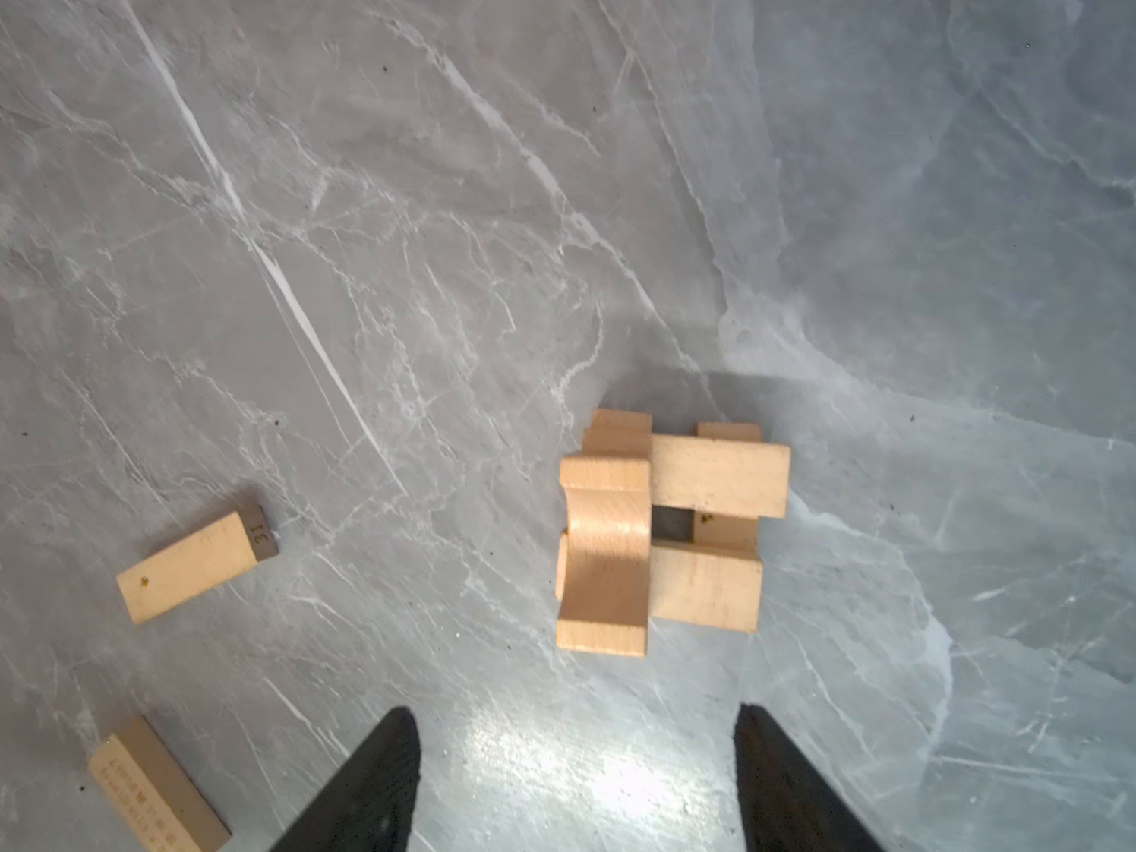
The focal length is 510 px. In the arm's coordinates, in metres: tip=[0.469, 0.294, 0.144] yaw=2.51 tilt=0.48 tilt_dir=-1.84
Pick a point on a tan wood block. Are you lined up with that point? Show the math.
Tan wood block: pixel (179, 830)
Spot straight below the gripper: (613, 599)
Gap right in the picture: about -0.212 m
Gap up in the picture: about -0.125 m
Picture right, in the arm's axes = (cos(yaw), sin(yaw)) = (cos(2.51), sin(2.51)) = (-0.807, 0.590)
Picture up, in the arm's axes = (-sin(yaw), cos(yaw)) = (-0.590, -0.807)
Move = gap right * picture right + gap up * picture up = -0.212 * (-0.807, 0.590) + (-0.125) * (-0.590, -0.807) = (0.245, -0.024) m
Target = tip + move = (0.469, 0.294) + (0.245, -0.024) = (0.714, 0.270) m
Length of the move = sqrt(0.245^2 + (-0.024)^2) = 0.246 m
Lined up (within 0.02 m)? 0.246 >= 0.02, so no
